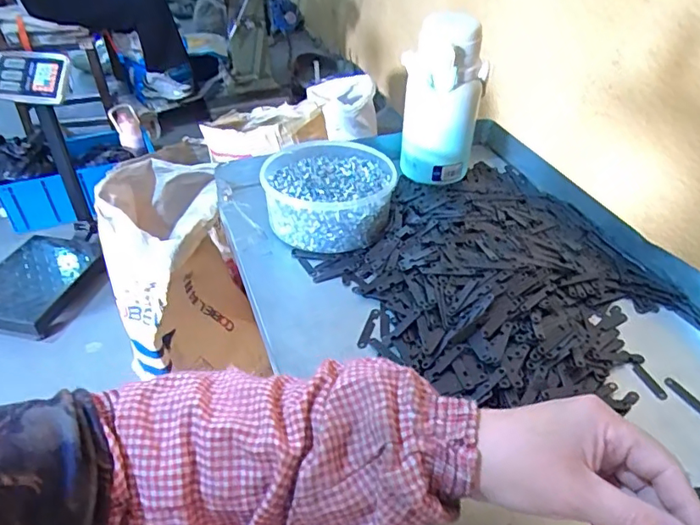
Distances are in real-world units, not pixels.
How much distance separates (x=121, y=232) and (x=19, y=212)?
111.7 centimetres

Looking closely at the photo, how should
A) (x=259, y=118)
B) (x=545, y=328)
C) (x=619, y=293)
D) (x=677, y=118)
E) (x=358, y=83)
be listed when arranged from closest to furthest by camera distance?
(x=545, y=328), (x=619, y=293), (x=677, y=118), (x=259, y=118), (x=358, y=83)

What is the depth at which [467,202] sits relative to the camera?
647 millimetres

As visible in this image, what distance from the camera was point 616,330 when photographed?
0.492 metres

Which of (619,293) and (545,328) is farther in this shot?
(619,293)

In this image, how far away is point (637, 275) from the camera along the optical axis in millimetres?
545

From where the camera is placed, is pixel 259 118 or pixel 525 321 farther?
pixel 259 118

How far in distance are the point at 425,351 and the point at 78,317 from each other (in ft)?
4.954

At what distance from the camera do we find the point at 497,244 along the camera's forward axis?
555 millimetres

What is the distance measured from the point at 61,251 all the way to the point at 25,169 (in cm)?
39.7

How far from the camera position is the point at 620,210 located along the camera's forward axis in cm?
156.9

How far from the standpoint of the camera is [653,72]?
4.427 ft

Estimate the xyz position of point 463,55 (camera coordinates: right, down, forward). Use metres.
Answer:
(0.129, -0.235, 0.601)

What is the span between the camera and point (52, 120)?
1.811 metres

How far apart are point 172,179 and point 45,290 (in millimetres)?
631

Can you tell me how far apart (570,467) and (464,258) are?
28.6 centimetres

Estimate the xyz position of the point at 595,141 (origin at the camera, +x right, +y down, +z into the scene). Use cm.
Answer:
(73.7, -36.3, 159.3)

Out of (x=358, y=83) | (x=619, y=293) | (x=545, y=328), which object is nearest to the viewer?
(x=545, y=328)

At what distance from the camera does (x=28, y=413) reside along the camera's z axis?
0.283 metres

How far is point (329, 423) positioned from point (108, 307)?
1.562 m

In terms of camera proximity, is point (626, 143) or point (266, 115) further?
point (266, 115)

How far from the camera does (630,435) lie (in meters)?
0.279

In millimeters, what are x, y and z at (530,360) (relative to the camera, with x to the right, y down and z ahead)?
(148, 80, 435)
